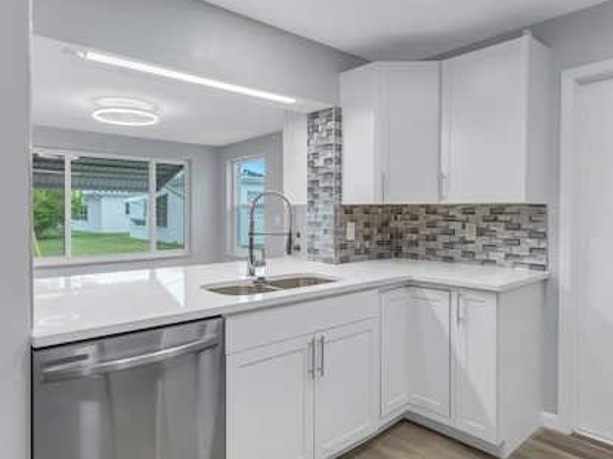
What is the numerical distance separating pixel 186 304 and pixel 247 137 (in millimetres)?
4668

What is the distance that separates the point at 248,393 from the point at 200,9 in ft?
6.37

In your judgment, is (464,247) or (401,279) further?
(464,247)

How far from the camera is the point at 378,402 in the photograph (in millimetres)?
2404

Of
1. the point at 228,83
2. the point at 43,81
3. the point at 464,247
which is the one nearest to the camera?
the point at 228,83

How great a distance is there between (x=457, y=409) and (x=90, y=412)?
1.82 m

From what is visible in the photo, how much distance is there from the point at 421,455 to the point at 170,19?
262 centimetres

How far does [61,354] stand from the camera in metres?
1.42

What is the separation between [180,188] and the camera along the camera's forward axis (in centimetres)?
681

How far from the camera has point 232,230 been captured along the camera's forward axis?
6.85m

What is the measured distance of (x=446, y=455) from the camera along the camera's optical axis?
229 cm

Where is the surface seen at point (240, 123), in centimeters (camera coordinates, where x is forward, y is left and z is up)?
(510, 76, 123)

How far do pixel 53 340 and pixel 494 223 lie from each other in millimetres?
2527

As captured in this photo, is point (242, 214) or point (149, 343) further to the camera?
point (242, 214)

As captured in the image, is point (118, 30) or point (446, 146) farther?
point (446, 146)

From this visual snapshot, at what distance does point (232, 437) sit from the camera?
1.80m

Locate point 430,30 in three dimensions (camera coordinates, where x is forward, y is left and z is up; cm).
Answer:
(269, -78, 125)

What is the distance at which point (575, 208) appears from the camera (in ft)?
8.04

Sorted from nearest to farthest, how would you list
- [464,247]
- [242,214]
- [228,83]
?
[228,83]
[464,247]
[242,214]

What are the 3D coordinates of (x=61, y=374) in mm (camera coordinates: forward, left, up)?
(1412, 767, -456)

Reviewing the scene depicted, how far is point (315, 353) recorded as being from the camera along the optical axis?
6.80ft

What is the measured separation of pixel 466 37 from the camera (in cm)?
280

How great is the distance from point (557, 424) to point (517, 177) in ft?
4.88
